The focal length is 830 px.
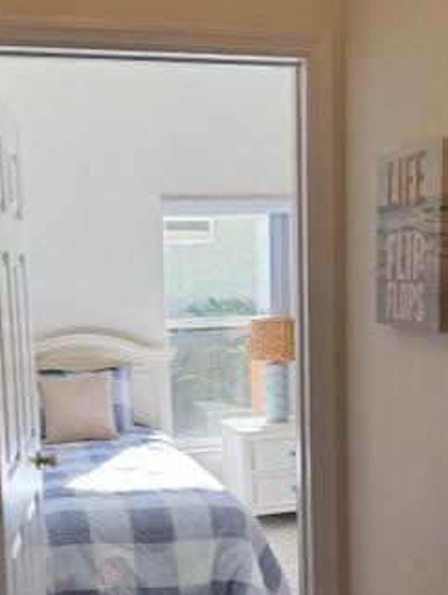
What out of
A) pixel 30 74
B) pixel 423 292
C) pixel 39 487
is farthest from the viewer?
pixel 30 74

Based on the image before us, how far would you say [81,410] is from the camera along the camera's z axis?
4692 millimetres

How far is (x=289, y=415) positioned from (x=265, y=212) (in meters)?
1.40

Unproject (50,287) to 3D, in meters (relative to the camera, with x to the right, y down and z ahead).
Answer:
(-1.09, -0.06, 5.24)

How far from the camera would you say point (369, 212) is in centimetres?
201

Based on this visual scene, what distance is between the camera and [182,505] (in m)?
3.34

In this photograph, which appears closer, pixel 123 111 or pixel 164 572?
pixel 164 572

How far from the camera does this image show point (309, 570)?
2.18m

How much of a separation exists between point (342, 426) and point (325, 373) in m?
0.15

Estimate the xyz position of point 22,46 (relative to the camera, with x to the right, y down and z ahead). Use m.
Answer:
(-0.46, -0.57, 1.97)

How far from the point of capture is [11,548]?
219 cm

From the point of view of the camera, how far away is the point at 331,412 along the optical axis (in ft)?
7.11

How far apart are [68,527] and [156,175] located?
110 inches

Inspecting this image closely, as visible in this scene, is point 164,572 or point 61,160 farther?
point 61,160

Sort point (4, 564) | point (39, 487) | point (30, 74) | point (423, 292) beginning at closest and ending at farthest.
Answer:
point (423, 292), point (4, 564), point (39, 487), point (30, 74)

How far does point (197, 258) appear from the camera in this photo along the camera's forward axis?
562 cm

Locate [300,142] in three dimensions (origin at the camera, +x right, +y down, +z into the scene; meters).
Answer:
(0.20, -0.40, 2.18)

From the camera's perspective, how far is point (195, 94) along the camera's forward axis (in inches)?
217

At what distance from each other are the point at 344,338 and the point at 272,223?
3626mm

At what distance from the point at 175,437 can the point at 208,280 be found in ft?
3.58

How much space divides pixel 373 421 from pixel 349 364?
0.19 m

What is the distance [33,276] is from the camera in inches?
206

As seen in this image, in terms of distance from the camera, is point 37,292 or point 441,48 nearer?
point 441,48
